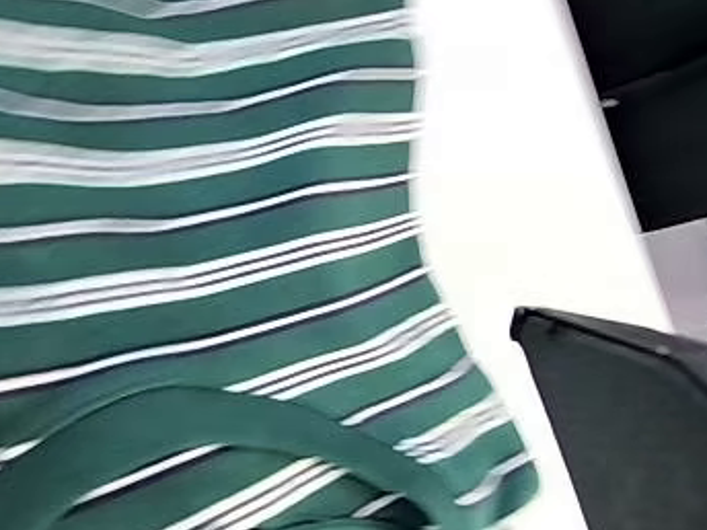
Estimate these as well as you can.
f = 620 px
Operator: Which is at a greater distance from the camera, pixel (352, 440) or pixel (210, 372)?
Robot: pixel (352, 440)
Operator: How far back from the lens is pixel (27, 494)? In inches, please. Number only.
Robot: 5.3
Operator: What distance is there between pixel (346, 138) and pixel (634, 424)? In inches, please. Number only.
Robot: 7.8
Operator: Is pixel (677, 350) more than 5 inches from where the picture was taken? (yes/no)
Robot: no
Operator: which one closer to camera, pixel (346, 138) or pixel (634, 424)?
Robot: pixel (634, 424)
